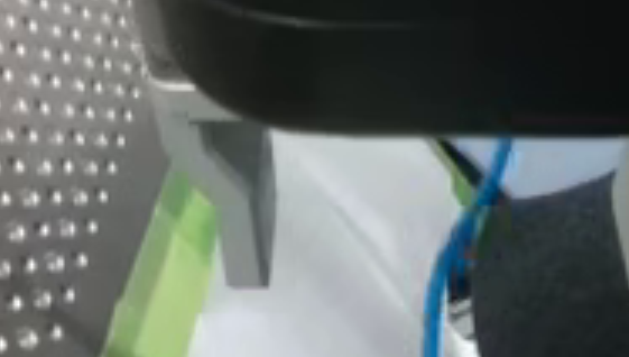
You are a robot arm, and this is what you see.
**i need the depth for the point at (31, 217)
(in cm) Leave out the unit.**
40.8

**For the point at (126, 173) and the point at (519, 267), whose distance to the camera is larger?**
point at (519, 267)

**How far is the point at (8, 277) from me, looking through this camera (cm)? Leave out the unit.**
38.3

